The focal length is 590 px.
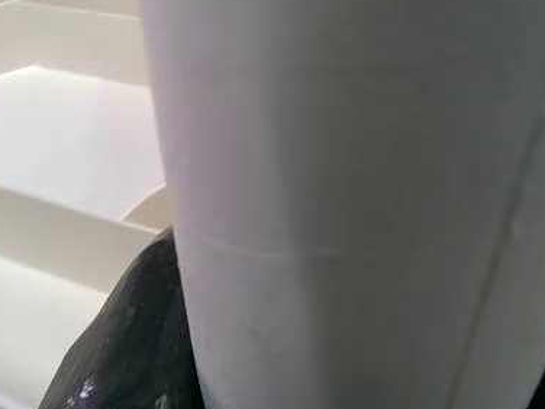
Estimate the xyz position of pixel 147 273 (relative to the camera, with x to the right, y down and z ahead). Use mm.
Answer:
(-14, 8, 68)

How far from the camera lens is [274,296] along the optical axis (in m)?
0.053

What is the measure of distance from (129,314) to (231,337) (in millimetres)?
14

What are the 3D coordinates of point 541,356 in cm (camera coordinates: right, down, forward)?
(2.7, 1.5, 5.8)

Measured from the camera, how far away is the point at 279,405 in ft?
0.188

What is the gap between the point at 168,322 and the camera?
0.064m

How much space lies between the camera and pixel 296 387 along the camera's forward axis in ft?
0.182

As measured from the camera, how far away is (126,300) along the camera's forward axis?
0.217 ft

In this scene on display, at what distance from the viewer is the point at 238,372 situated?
0.192 ft

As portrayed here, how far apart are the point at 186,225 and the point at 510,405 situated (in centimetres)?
3.7

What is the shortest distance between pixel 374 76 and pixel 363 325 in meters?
0.021

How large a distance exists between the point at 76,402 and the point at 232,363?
16mm

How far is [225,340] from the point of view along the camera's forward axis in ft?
0.190

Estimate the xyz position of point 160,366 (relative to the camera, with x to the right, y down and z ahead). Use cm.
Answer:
(-1.1, 1.6, 6.0)

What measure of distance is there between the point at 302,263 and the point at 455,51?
0.022 metres

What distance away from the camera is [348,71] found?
1.87 inches

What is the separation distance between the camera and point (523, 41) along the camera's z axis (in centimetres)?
4.6
